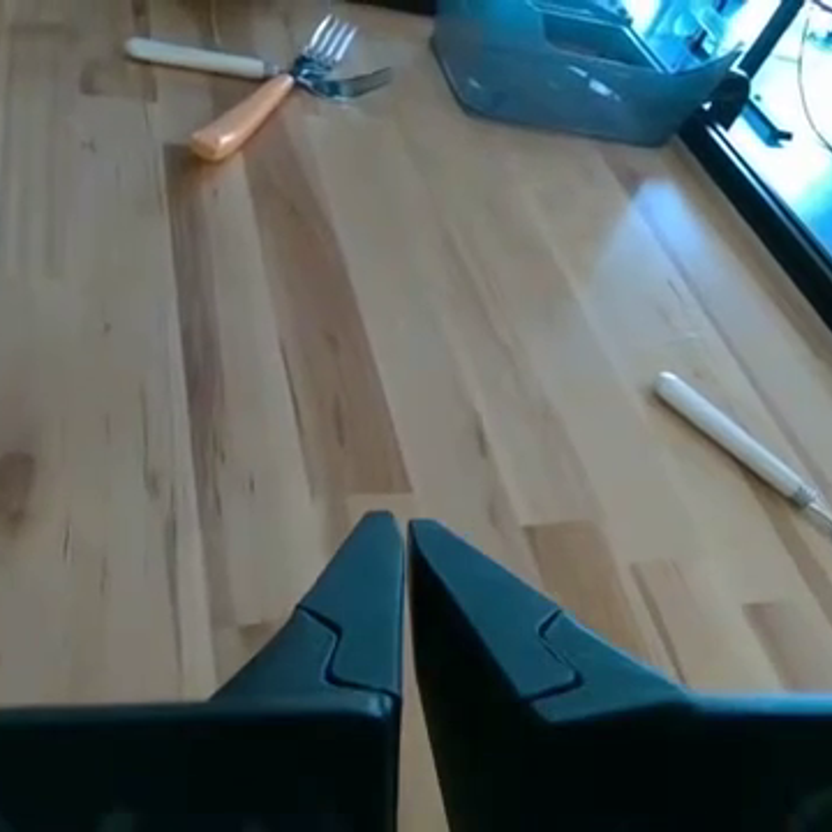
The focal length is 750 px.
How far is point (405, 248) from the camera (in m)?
0.41
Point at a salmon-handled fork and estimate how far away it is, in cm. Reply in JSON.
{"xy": [225, 135], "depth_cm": 41.0}
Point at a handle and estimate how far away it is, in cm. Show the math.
Location: (682, 396)
Endpoints: (659, 379), (811, 500)
Size in pixels = sqrt((811 - 659)**2 + (500 - 379)**2) = 194 px
Actual size ~ 9.1 cm
Distance = focal length * actual size / size in pixels = 750 * 9.1 / 194 = 35.2 cm
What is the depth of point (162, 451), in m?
0.29
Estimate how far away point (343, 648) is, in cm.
6.6
